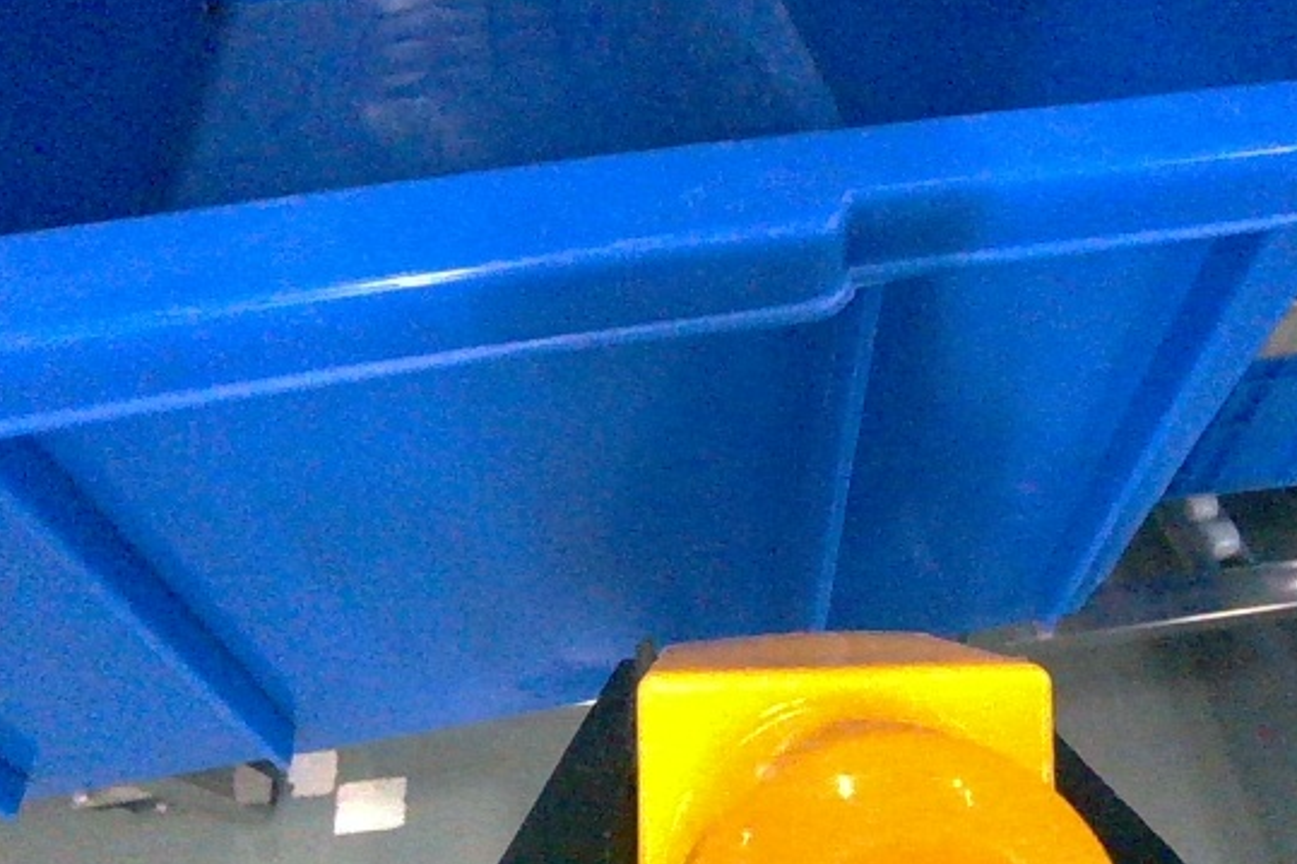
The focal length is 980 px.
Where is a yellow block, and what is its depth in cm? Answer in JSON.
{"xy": [865, 855], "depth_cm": 6.1}
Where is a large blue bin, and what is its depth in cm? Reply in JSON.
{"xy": [314, 501], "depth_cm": 16.9}
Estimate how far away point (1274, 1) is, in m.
0.18
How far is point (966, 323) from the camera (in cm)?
16.3
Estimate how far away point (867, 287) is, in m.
0.14
